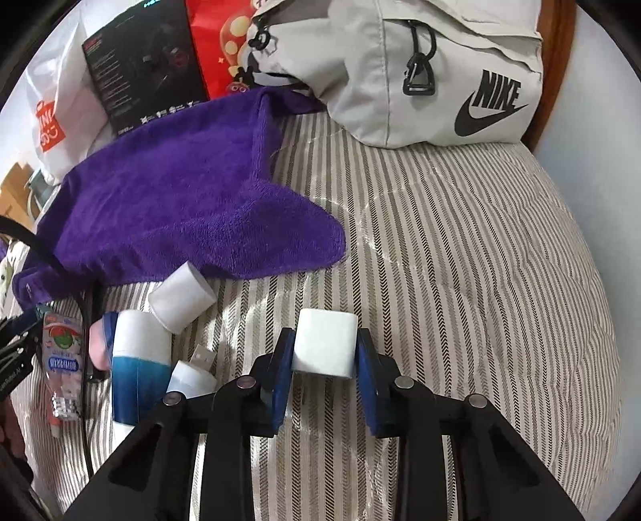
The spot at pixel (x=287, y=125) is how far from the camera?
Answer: 23.4 centimetres
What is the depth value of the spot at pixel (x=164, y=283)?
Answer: 11.4 centimetres
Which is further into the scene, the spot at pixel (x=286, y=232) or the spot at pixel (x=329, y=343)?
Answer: the spot at pixel (x=286, y=232)
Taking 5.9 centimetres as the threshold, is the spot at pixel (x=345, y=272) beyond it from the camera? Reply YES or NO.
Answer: YES
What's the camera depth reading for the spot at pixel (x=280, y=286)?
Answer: 14.1 centimetres
